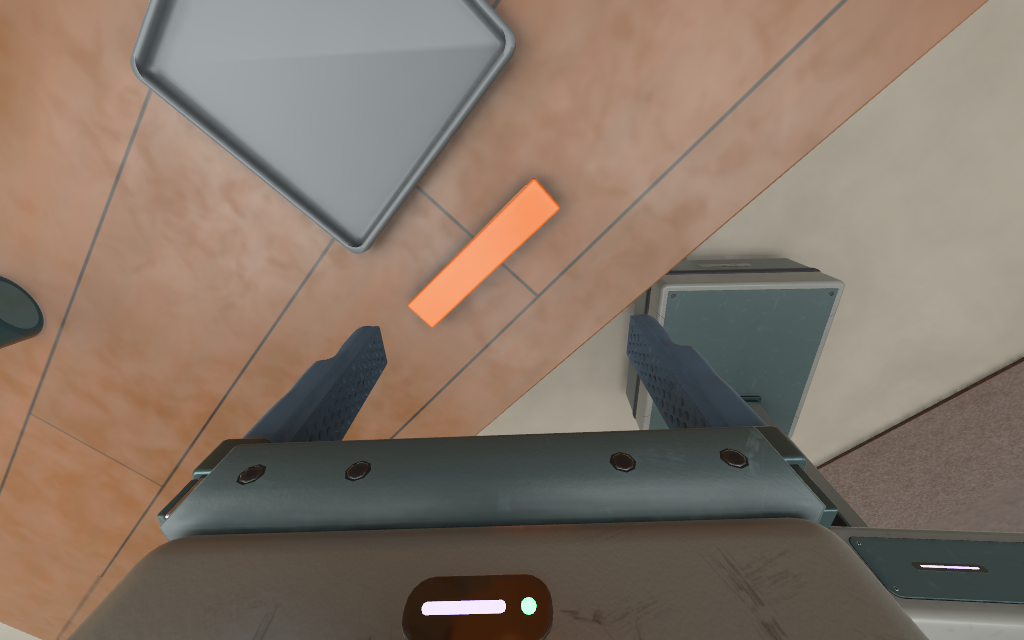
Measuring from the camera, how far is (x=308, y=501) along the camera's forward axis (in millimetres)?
63

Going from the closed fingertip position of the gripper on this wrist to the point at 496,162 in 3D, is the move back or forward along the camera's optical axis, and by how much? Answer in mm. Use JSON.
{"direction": "forward", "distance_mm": 73}

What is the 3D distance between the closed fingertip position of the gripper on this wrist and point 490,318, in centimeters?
12.0

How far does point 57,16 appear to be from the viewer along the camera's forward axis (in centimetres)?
22.0

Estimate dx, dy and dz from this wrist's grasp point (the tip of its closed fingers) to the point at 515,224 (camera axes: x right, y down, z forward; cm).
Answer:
(0.5, -7.3, 7.5)

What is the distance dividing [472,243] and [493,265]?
2.1 centimetres

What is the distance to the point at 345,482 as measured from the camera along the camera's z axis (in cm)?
6.6

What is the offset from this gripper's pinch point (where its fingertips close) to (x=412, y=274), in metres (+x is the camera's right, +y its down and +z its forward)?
(-0.072, -0.044, 0.108)

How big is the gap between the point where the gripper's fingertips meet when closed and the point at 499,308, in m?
0.117

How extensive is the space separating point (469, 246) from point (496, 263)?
22 mm

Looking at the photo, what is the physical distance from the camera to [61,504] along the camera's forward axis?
41.8 centimetres

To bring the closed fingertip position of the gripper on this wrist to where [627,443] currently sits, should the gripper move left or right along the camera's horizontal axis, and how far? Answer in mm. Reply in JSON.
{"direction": "right", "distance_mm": 26}

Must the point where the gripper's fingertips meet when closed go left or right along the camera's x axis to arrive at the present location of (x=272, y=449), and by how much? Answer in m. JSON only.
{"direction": "left", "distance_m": 0.047}

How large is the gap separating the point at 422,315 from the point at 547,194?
0.413 ft

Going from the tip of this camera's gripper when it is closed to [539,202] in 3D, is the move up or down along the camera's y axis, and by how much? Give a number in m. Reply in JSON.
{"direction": "up", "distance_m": 0.085}

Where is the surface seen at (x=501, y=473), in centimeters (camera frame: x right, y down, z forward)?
(-0.2, 2.8, 6.7)

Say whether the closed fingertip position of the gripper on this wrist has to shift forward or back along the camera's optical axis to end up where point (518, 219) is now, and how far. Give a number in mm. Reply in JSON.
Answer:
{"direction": "forward", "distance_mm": 74}

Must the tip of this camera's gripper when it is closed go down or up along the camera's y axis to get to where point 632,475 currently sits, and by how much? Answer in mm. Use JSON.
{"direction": "down", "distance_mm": 19}

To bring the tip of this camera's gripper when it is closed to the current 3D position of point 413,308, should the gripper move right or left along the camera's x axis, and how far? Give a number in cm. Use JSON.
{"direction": "left", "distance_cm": 7.1}

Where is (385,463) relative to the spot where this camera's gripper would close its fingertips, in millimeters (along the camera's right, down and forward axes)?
(-22, 19, -94)
